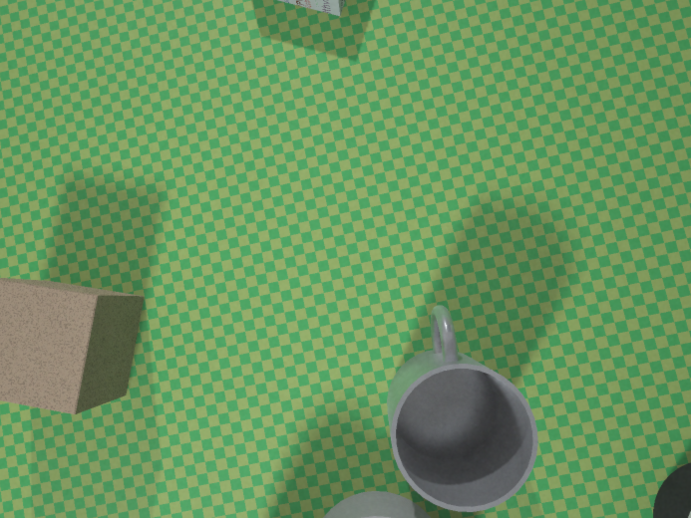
(1) What distance is there between pixel x=398, y=388 and the box at x=52, y=344? Reply in plain English.
Solution: That's roughly 24.8 centimetres.
(2) What distance is there between the mug at x=459, y=426 and pixel x=6, y=399? Reply in plain English.
Solution: That's roughly 33.8 centimetres.
(3) What distance is there between pixel x=426, y=394 and pixel x=119, y=384? Reply in plain English.
Solution: That's roughly 25.1 centimetres.
(4) What distance is there between pixel x=51, y=253 and pixel x=11, y=159? Reply in plain English.
Solution: That's roughly 9.5 centimetres.
